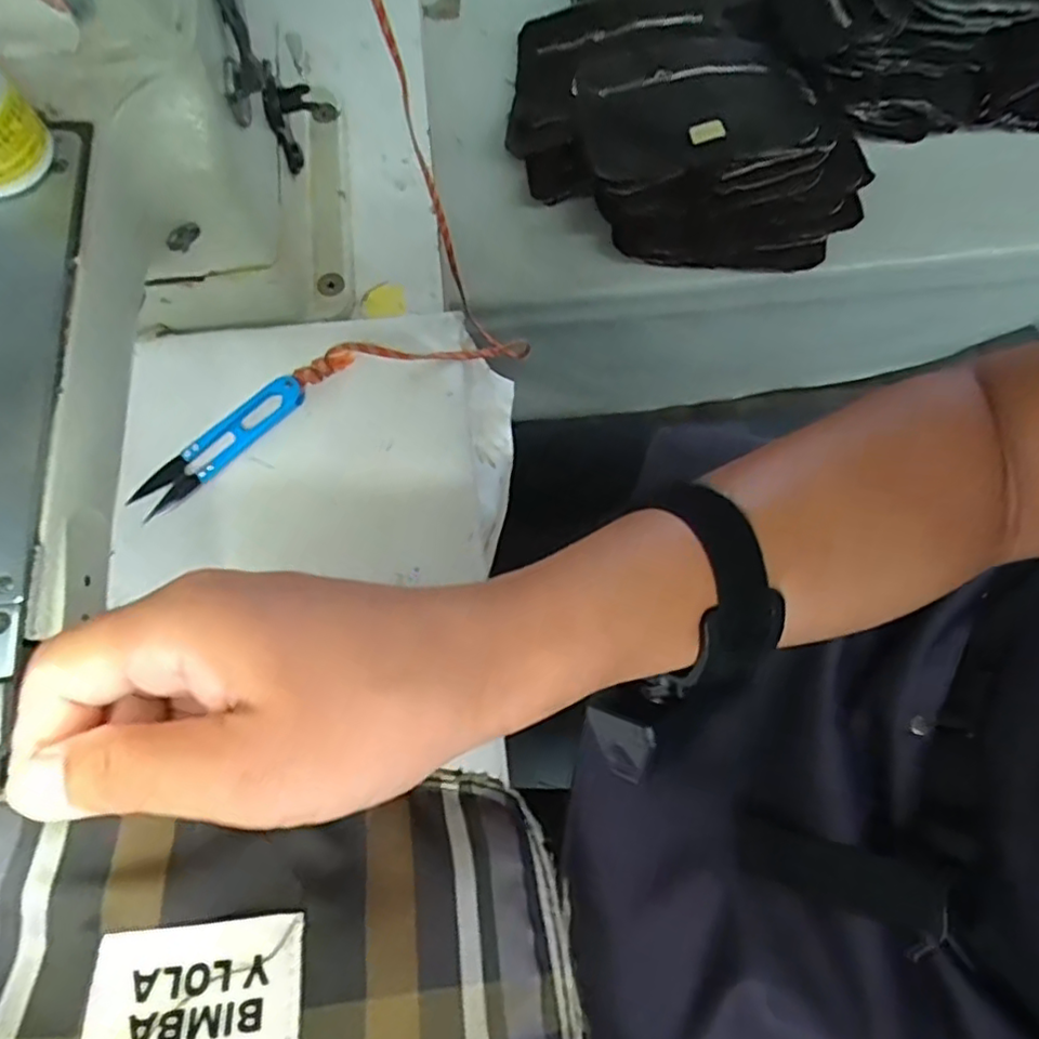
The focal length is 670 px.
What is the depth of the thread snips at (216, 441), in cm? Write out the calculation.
Endpoints: (131, 504), (292, 375)
True size ≈ 10.6 cm
Size in pixels = √((292 − 131)² + (504 − 375)²) = 206 px
Depth = focal length × true size ÷ size in pixels = 670 × 10.6 ÷ 206 = 34.5 cm
